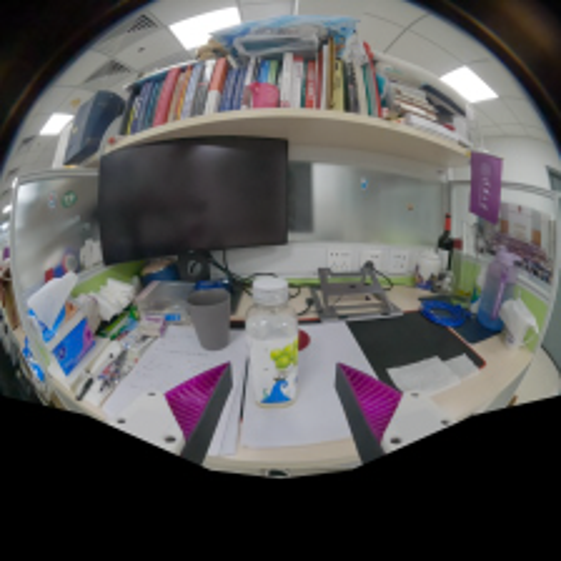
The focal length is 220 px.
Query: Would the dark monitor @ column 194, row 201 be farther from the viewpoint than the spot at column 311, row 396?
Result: yep
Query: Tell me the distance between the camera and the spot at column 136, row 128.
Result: 15.6 inches
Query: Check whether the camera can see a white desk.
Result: yep
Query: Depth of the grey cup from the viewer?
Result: 14.3 inches
